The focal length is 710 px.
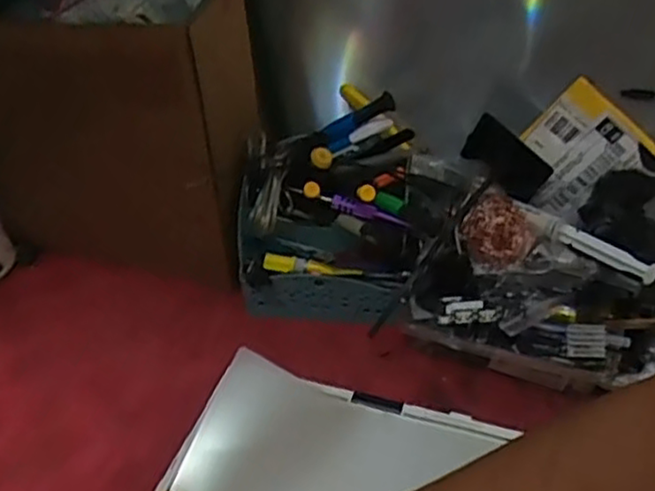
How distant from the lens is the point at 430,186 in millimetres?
574

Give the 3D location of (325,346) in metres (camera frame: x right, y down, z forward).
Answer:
(-0.001, 0.084, 0.592)

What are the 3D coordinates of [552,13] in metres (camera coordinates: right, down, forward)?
(0.230, -0.236, 0.718)

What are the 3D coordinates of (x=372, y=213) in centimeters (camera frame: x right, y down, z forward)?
(3.6, -2.6, 56.5)

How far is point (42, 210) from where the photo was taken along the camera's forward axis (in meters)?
0.607

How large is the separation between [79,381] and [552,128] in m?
0.432

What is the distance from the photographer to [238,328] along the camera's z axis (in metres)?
0.599

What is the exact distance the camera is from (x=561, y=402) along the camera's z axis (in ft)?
1.787

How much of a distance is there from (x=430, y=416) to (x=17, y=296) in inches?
14.71

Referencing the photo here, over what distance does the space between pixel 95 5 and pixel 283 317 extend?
0.283 metres

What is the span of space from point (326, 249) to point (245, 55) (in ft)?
0.559

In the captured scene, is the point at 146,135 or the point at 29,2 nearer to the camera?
the point at 29,2

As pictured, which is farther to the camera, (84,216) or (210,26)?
(84,216)

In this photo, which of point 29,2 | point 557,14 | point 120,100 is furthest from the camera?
point 557,14

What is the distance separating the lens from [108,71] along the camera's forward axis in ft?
1.596

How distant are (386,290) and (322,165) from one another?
0.115m

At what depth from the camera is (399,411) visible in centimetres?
51.2

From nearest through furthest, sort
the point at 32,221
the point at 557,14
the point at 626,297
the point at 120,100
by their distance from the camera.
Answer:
the point at 120,100
the point at 626,297
the point at 32,221
the point at 557,14

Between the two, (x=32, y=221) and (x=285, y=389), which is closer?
(x=285, y=389)

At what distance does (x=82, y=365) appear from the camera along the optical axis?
1.908 ft

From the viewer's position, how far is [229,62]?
1.720ft

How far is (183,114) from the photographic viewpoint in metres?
0.495

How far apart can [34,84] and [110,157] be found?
73 millimetres
